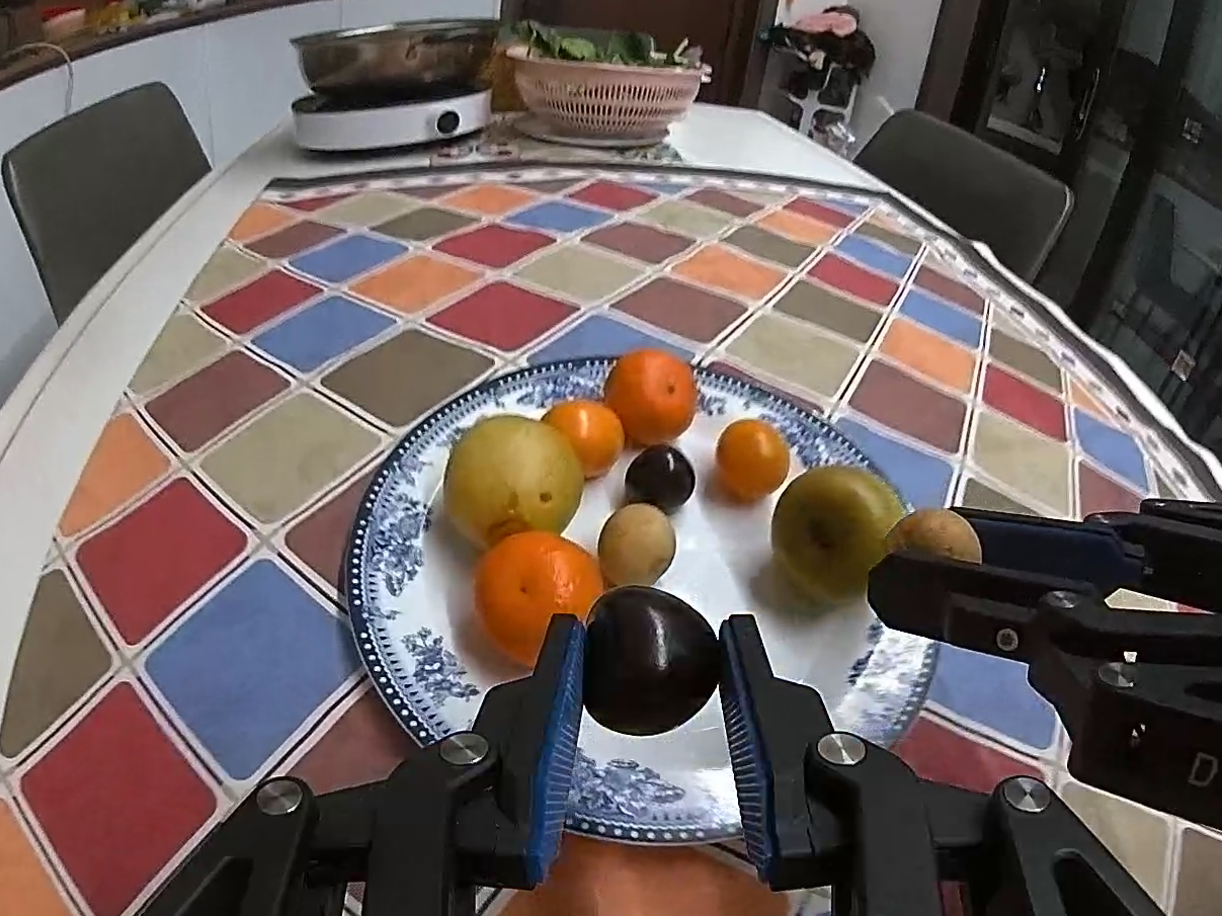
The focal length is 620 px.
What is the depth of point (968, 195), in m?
0.67
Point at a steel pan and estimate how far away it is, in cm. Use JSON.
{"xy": [396, 76], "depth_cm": 51.9}
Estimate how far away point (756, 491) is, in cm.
24.4
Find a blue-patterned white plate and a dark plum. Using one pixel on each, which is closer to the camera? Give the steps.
Blue-patterned white plate: pixel (416, 597), depth ≈ 19.2 cm
Dark plum: pixel (654, 673), depth ≈ 10.5 cm
Compare the depths: 10.5 < 19.2
Closer: dark plum
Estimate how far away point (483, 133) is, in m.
0.67
